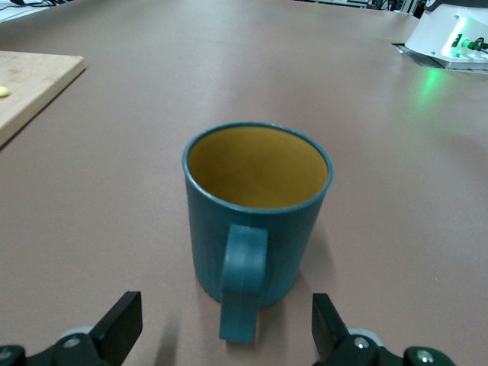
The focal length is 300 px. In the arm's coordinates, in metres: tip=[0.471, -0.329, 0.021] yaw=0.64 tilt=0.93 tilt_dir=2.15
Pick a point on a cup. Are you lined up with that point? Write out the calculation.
Cup: at (256, 213)
Going straight down, the gripper lands at: (227, 298)
Offset right in the picture ~ 0.011 m
Offset up in the picture ~ 0.007 m
Picture right, in the arm's axes = (cos(yaw), sin(yaw)) = (cos(0.64), sin(0.64)) = (0.802, 0.597)
Picture up, in the arm's axes = (-sin(yaw), cos(yaw)) = (-0.597, 0.802)
Move = offset right * picture right + offset up * picture up = 0.011 * (0.802, 0.597) + 0.007 * (-0.597, 0.802) = (0.005, 0.012) m
Goal = tip + move = (0.471, -0.329) + (0.005, 0.012) = (0.476, -0.317) m
Length of the move = sqrt(0.005**2 + 0.012**2) = 0.013 m
Lined up (within 0.02 m)? 0.013 < 0.02, so yes
